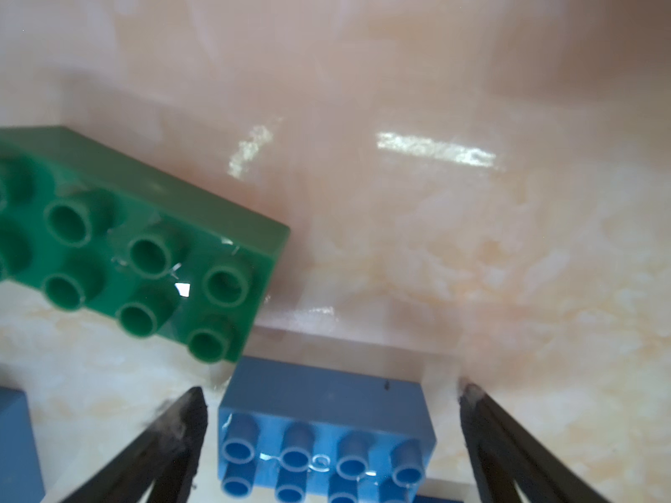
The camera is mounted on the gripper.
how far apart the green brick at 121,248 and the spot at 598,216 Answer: 0.122 metres
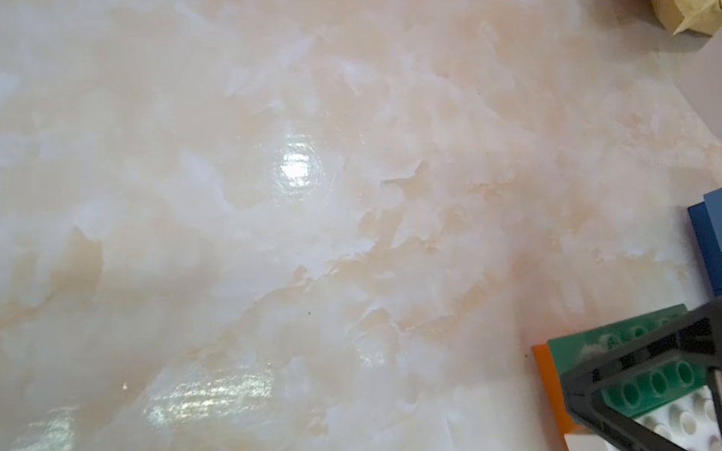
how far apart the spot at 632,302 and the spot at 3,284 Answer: 0.279 metres
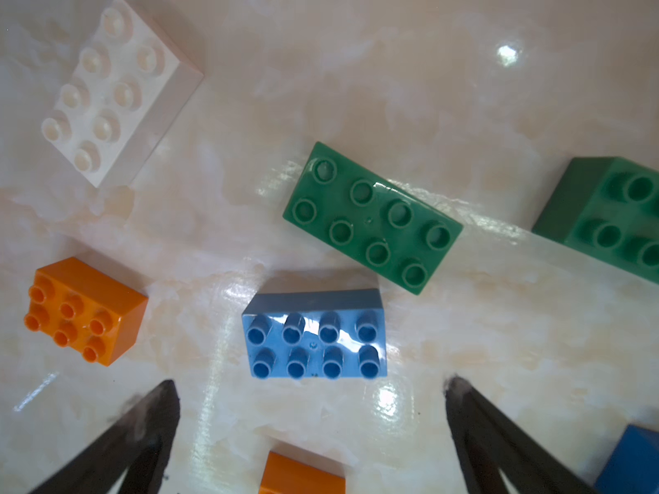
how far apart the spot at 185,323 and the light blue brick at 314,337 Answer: 0.077 metres
